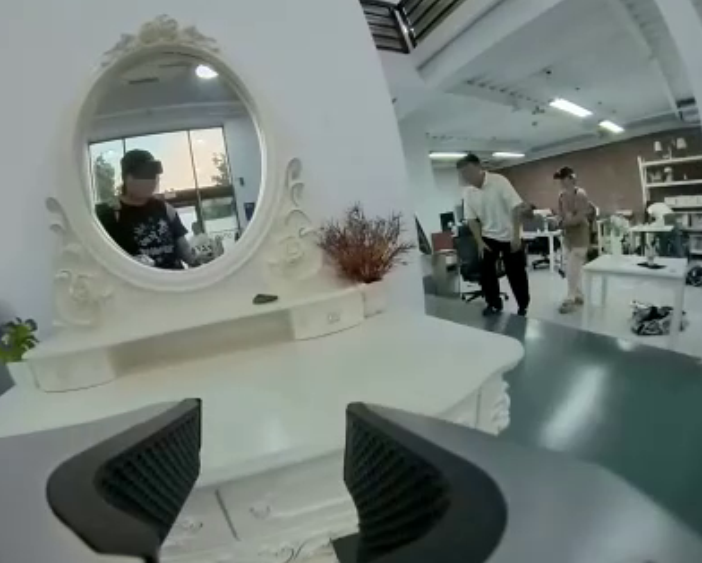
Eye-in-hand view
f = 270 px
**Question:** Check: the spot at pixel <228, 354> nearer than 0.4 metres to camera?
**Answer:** no

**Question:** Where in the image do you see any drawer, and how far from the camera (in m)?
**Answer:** <267, 511>, 0.258 metres

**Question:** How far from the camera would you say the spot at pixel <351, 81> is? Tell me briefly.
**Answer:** 0.709 metres, roughly.

